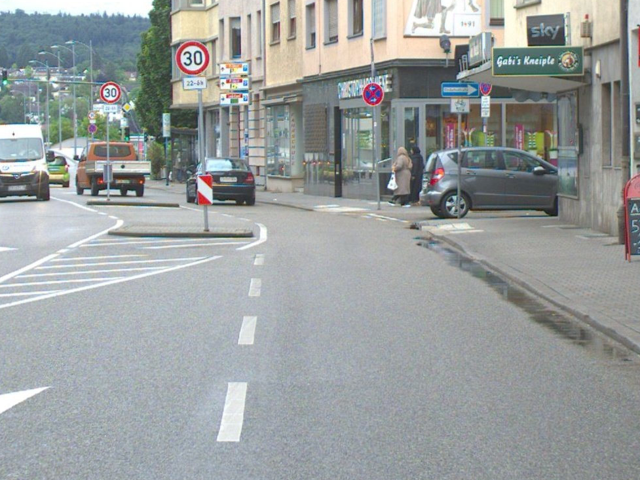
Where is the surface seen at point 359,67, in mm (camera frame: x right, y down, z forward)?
(1224, -5270, 68737)

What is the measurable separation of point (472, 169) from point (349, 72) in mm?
19805

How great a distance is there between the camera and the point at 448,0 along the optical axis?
60.0 meters

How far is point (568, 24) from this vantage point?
38.9m

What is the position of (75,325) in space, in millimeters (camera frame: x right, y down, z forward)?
(-2103, 726, 19247)

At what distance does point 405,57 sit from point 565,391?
4713 centimetres

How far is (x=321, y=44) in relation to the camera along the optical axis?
75.7 m

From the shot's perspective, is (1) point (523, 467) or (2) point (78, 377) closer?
(1) point (523, 467)

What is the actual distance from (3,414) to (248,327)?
6469 mm

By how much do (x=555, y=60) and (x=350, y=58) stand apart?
103 feet

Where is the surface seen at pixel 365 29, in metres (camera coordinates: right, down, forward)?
(1.36, -6.29, 67.50)

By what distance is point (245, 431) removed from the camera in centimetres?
1208

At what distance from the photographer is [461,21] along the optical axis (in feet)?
197

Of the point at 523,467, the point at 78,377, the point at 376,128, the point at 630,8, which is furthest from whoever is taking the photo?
the point at 376,128

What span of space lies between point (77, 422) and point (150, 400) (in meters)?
1.40

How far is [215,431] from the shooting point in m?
12.2

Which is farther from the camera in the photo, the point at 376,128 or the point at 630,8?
the point at 376,128

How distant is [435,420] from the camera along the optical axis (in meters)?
13.0

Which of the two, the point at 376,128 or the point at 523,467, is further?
the point at 376,128

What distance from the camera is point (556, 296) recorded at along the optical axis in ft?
78.7

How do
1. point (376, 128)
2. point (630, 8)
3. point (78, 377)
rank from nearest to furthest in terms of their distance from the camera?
point (78, 377) → point (630, 8) → point (376, 128)

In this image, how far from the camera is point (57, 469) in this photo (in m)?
10.8

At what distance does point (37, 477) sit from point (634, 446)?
11.0 feet
